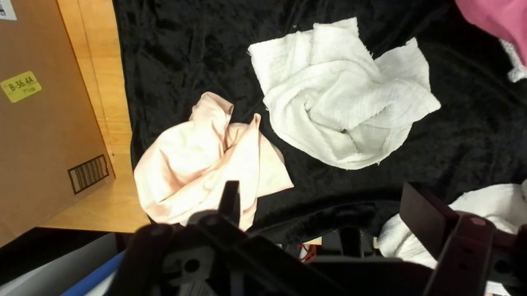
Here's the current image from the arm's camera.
The physical width of the white towel seen at (341, 103) comes out to 0.208 meters.
The range from the camera to the peach cloth seen at (198, 165) is 0.399 meters.
Along the camera's viewing axis, the white towel seen at (341, 103) is 0.355 meters out.
